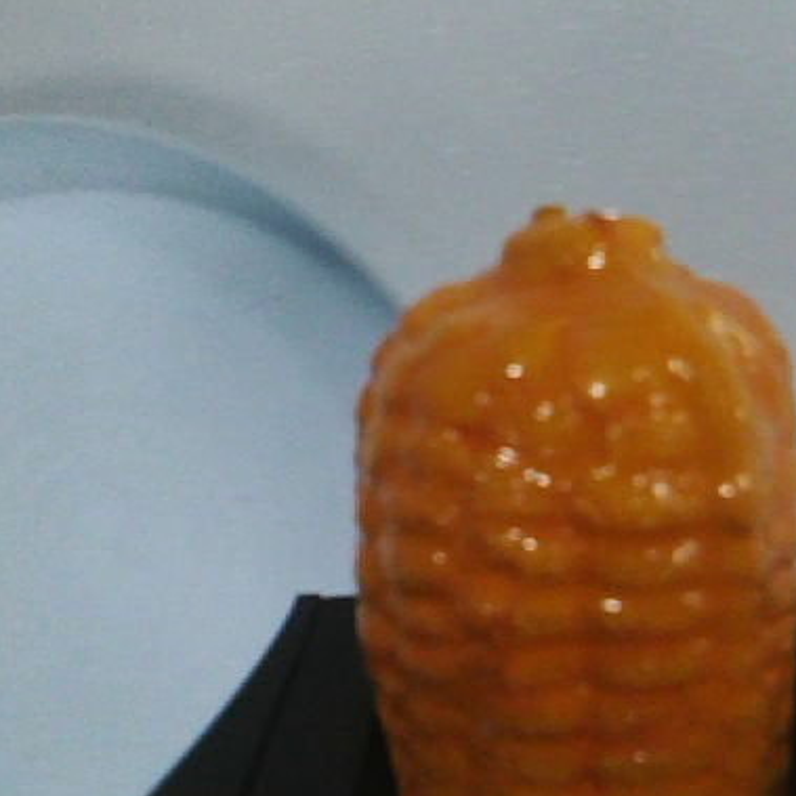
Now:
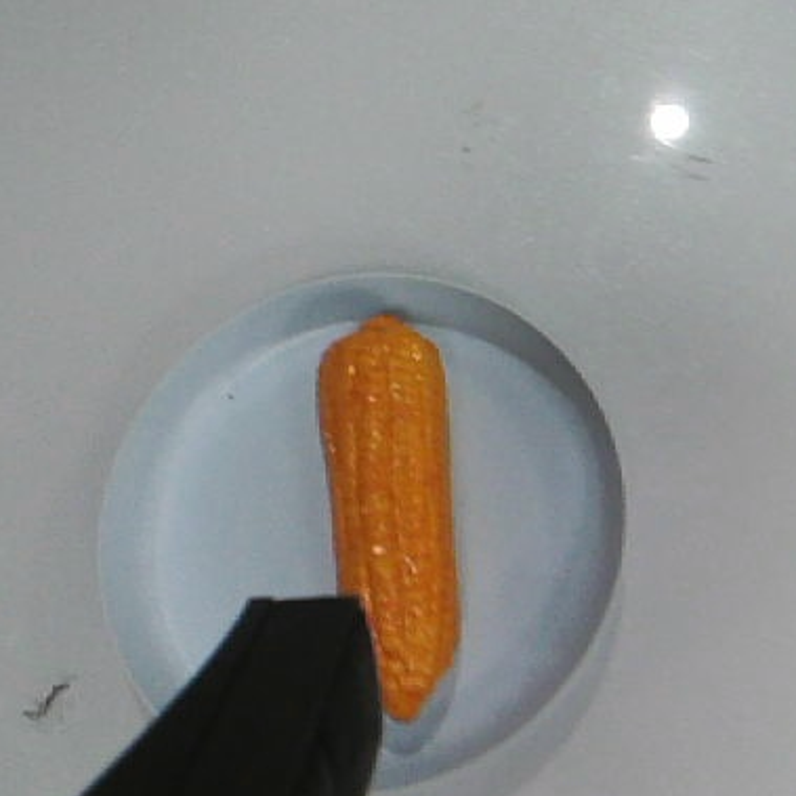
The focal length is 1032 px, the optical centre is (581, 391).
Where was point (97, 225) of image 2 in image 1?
out of view
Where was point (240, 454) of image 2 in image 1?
out of view
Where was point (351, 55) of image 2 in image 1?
out of view
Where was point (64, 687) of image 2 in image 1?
out of view
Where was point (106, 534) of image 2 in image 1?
out of view
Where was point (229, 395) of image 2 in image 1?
out of view
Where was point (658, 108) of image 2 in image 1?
out of view
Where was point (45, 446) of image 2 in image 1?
out of view
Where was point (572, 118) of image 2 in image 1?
out of view
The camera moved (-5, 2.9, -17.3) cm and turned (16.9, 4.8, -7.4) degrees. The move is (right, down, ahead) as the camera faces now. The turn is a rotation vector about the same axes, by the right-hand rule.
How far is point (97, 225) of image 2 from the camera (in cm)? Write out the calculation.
Match in image 1: out of view, so can't triangulate
Estimated depth ≈ 40.7 cm
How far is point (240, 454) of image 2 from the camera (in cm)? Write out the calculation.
Match in image 1: out of view, so can't triangulate
Estimated depth ≈ 38.3 cm
